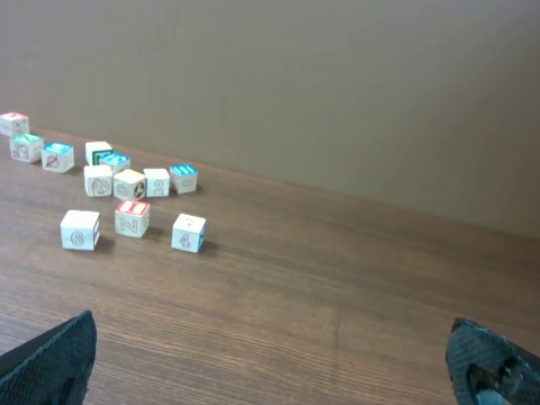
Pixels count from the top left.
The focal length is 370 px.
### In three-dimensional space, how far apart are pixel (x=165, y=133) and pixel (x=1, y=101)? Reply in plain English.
My estimate is 0.290 metres.

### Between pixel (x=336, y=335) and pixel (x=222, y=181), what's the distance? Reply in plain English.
Best guess: 0.322 metres.

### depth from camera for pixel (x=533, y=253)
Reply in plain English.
I'd estimate 0.578 metres.

